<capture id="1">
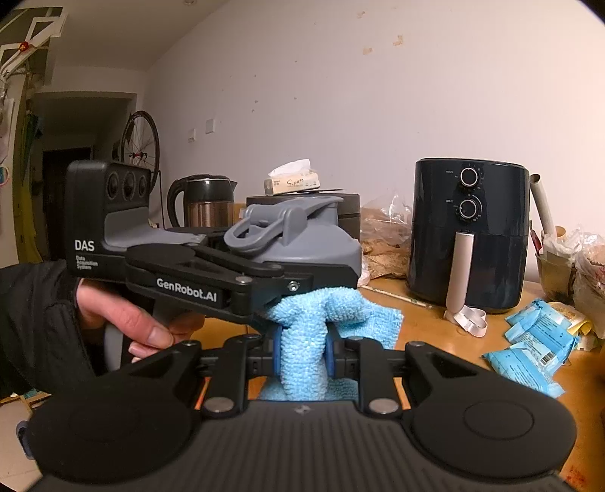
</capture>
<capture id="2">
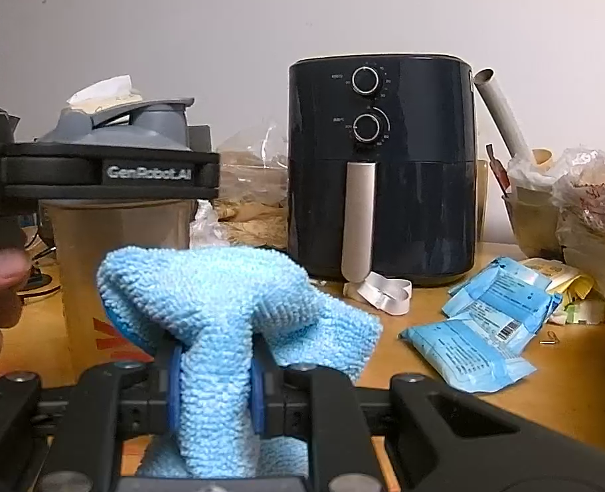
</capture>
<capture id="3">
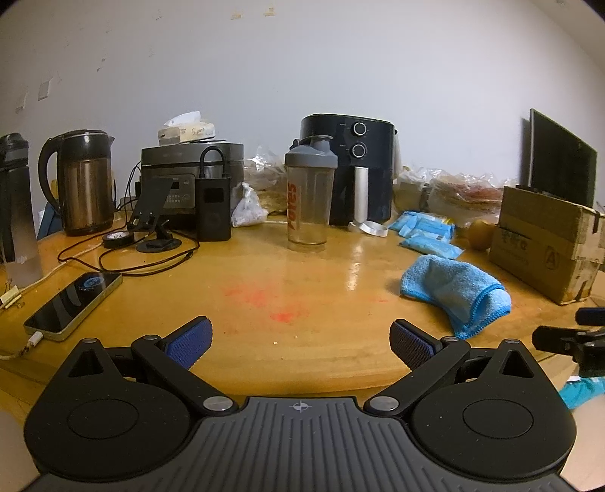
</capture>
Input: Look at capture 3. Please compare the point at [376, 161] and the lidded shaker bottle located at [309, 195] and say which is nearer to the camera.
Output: lidded shaker bottle located at [309, 195]
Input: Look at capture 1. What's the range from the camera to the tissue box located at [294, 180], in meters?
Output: 0.659
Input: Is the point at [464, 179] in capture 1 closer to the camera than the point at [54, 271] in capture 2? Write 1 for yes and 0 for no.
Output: 1
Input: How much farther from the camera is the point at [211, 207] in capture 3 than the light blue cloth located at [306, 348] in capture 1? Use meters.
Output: 0.419
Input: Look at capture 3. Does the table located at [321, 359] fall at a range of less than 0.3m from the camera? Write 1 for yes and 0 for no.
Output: 1
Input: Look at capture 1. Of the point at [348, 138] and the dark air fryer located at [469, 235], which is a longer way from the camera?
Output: point at [348, 138]
